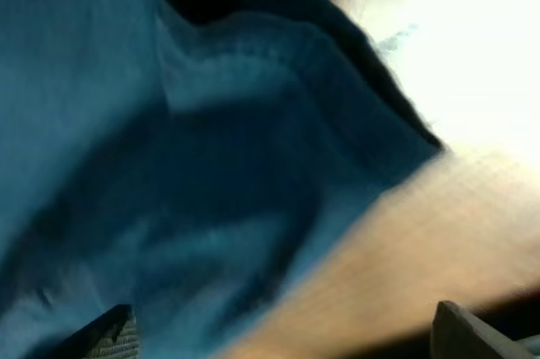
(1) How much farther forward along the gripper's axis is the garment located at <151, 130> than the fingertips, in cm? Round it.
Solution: Around 5 centimetres forward.
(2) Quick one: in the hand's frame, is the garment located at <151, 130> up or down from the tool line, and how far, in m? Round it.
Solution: Move the gripper 0.03 metres up.
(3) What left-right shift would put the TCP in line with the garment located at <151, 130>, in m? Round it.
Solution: Estimate: 0.04 metres left.
